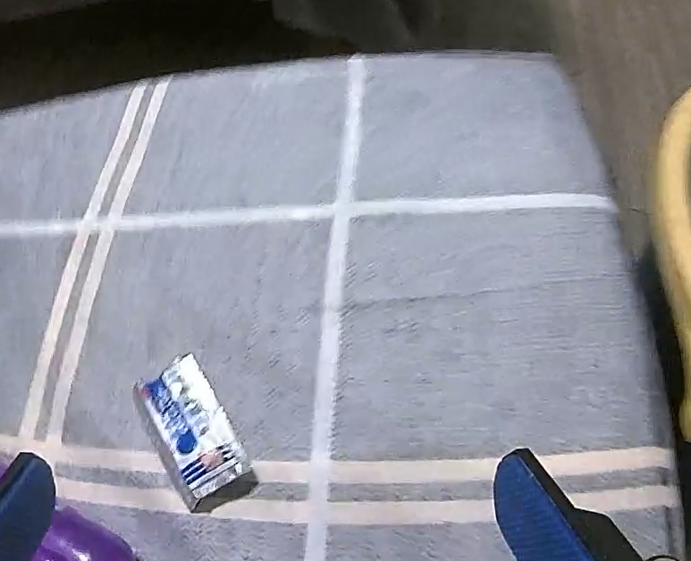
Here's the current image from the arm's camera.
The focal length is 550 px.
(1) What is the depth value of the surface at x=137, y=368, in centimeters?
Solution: 22.0 centimeters or so.
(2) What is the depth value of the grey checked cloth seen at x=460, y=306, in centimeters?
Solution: Looks like 22.1 centimeters.
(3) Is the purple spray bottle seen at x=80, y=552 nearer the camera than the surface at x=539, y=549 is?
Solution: No.
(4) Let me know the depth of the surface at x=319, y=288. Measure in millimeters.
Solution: Its depth is about 232 millimeters.
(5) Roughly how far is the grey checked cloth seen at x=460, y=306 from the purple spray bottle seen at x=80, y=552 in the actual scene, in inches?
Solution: I get 6.8 inches.
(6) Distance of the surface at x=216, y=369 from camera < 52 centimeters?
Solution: Yes.
